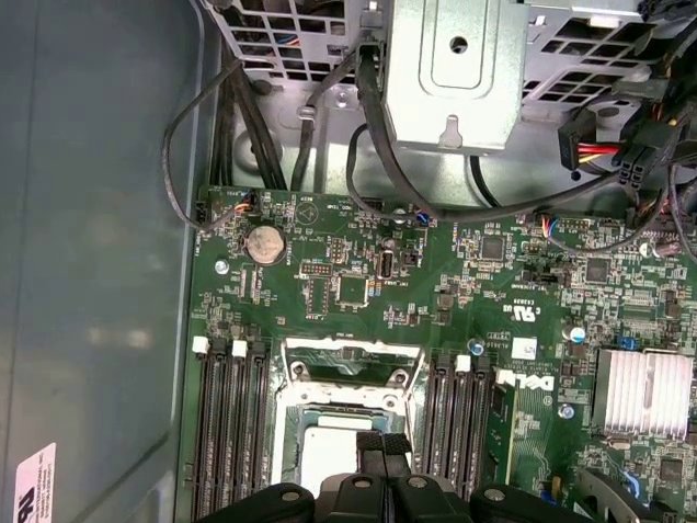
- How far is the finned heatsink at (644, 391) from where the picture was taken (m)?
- roughly 0.225 metres
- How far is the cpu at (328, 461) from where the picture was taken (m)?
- roughly 0.229 metres
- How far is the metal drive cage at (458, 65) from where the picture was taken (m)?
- roughly 0.154 metres
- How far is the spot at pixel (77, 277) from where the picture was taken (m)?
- roughly 0.143 metres
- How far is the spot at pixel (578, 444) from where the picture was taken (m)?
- roughly 0.236 metres
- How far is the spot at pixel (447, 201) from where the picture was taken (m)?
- roughly 0.249 metres
